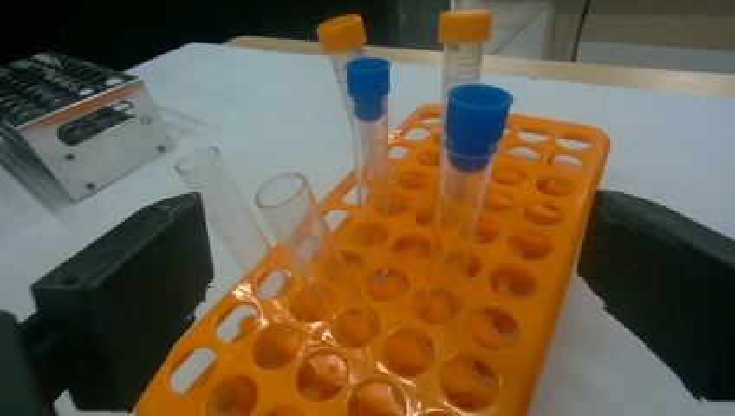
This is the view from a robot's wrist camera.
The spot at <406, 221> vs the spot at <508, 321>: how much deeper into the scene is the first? 4.4 cm
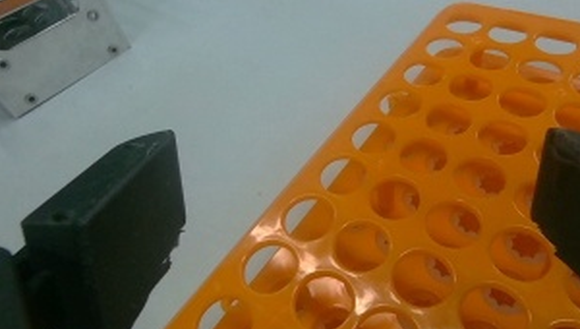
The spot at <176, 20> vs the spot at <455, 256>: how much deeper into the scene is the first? 24.6 cm
